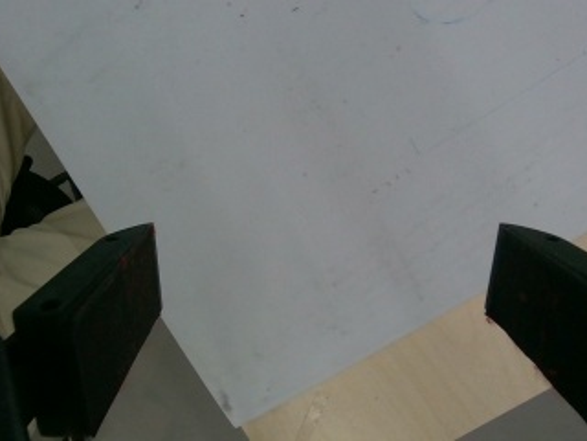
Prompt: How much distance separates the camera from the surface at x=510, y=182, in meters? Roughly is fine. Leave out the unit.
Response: 0.30

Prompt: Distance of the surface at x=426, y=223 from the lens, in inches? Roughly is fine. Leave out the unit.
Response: 12

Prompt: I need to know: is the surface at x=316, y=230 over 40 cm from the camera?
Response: no

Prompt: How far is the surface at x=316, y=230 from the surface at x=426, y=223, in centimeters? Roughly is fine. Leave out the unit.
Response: 8

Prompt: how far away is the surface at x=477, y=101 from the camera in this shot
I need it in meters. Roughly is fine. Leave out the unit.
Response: 0.29

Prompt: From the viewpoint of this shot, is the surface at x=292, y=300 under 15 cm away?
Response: no

